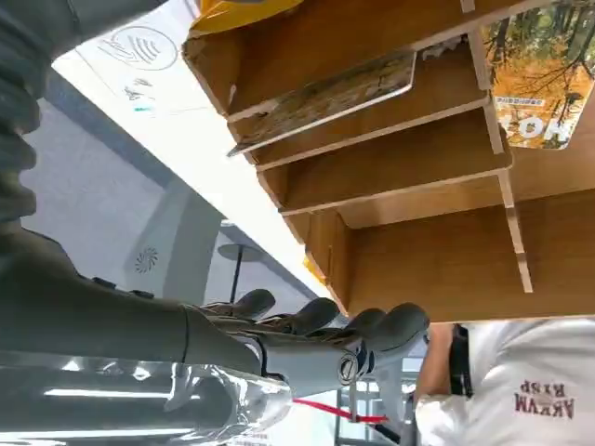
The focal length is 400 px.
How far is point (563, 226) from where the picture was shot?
8.02 inches

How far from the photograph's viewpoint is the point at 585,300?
0.599ft

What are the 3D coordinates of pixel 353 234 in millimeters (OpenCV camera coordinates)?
(38, 8, 269)

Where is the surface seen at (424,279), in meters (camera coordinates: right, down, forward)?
(0.073, 0.032, 0.229)

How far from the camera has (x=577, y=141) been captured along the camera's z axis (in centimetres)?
18.7

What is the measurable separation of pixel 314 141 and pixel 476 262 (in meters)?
0.115

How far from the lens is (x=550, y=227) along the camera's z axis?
207 millimetres

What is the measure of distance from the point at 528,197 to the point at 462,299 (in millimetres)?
69

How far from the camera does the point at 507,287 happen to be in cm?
20.4

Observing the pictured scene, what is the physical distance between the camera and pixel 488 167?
154 mm

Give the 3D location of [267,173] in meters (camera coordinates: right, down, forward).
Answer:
(-0.014, -0.024, 0.194)

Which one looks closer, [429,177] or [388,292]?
[429,177]

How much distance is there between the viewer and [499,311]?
0.200m

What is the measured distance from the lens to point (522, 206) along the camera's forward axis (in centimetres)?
22.0

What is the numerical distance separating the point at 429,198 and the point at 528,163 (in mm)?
54

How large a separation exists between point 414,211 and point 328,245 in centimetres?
5.7

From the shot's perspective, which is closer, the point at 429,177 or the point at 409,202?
the point at 429,177

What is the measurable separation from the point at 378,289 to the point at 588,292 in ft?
0.344

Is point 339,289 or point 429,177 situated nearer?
point 429,177

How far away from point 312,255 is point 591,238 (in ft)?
0.458

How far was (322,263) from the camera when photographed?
0.227m
